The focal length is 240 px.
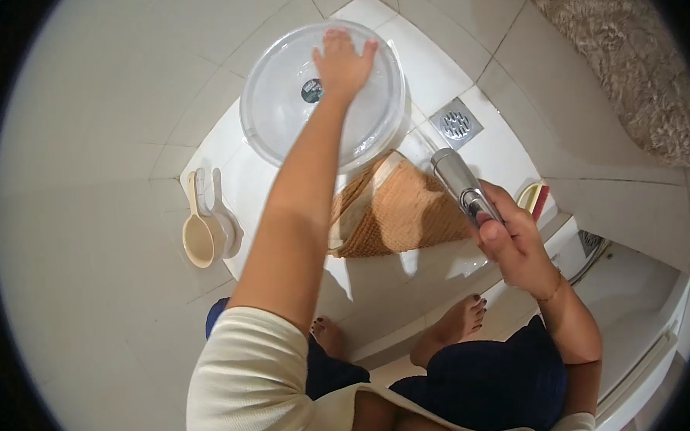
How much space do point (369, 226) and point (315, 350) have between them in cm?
29.1

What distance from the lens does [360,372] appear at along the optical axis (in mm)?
421

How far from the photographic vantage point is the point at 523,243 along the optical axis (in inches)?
6.11

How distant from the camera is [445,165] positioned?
18.4 cm

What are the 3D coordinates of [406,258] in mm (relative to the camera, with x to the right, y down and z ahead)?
(153, 108, 568)

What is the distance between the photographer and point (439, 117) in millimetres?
509

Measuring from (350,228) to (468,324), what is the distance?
361mm

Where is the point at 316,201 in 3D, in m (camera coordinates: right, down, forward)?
(-0.030, -0.015, 0.254)

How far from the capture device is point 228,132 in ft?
2.12

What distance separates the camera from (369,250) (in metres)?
0.54

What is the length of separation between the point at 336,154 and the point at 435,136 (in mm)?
339

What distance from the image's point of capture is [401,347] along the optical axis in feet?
1.74

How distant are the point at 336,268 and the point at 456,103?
1.716 ft

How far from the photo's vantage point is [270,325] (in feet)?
0.51

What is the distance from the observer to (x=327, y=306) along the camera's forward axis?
64.2 cm

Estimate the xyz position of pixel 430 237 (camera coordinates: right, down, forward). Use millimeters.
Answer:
(195, 52, 518)
